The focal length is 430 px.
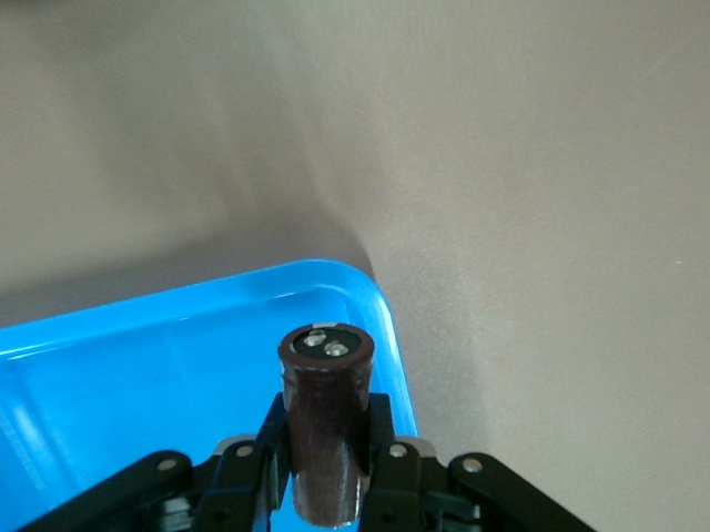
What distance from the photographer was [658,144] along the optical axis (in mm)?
216

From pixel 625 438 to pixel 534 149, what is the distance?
0.193m

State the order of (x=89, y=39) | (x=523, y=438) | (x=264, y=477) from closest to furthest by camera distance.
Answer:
(x=264, y=477) → (x=89, y=39) → (x=523, y=438)

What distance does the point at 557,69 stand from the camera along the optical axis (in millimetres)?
205

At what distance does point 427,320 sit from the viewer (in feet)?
0.795

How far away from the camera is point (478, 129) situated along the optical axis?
0.696ft

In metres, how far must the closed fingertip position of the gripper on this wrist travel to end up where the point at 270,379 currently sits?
0.094

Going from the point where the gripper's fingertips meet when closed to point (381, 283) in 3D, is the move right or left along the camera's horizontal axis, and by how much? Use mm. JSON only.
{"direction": "right", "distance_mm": 23}

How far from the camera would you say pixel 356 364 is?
0.127 m

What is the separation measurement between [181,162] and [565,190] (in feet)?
0.644

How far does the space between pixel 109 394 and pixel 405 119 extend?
0.744 ft

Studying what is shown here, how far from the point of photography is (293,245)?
22.8 cm

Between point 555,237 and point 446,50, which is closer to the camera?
point 446,50

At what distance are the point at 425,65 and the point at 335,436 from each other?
0.555 feet

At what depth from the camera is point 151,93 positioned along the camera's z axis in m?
0.204

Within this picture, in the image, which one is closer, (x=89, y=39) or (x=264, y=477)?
(x=264, y=477)

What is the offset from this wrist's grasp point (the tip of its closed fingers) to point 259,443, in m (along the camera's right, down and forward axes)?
(-0.018, -0.013, -0.043)

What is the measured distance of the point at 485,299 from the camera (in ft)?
0.785

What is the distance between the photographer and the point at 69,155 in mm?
212

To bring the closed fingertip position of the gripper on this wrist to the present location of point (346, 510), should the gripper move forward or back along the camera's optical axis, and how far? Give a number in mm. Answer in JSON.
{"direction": "back", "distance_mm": 22}

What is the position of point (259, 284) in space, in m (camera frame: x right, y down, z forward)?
(-0.046, 0.006, 0.199)

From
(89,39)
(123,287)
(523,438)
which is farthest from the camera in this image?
(523,438)

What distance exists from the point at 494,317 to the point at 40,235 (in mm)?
248

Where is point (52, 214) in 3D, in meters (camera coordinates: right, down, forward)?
(-0.158, -0.029, 0.220)

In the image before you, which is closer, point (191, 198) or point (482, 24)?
point (482, 24)

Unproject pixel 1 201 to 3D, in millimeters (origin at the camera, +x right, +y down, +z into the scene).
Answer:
(-182, -36, 218)

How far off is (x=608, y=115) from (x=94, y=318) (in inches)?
10.58
